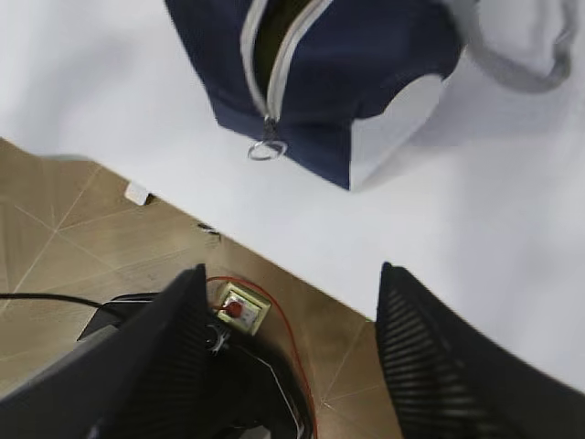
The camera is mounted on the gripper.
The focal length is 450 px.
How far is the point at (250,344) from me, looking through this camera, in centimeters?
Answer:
Depth: 119.0 centimeters.
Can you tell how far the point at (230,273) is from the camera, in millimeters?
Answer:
1247 millimeters from the camera.
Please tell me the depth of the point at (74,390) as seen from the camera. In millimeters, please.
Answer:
Approximately 67 millimeters.
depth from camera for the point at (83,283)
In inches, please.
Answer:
Estimated at 50.2 inches.
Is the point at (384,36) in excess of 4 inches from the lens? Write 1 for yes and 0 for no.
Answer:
1
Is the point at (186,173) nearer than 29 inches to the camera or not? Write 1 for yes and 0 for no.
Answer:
1
